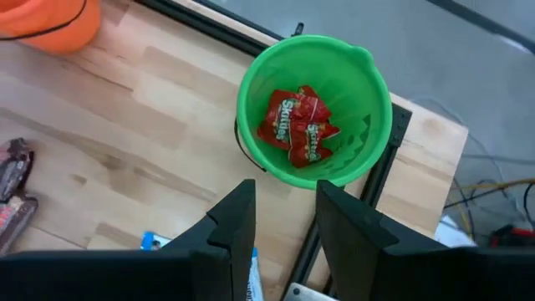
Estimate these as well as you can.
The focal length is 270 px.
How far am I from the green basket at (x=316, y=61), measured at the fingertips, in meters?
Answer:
Estimated at 0.259m.
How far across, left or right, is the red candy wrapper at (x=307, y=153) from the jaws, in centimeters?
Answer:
Maybe 4.5cm to the right.
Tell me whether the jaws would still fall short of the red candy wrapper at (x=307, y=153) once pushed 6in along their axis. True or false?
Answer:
True
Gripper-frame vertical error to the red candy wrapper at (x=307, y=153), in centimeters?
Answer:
Shift 8.0cm down.
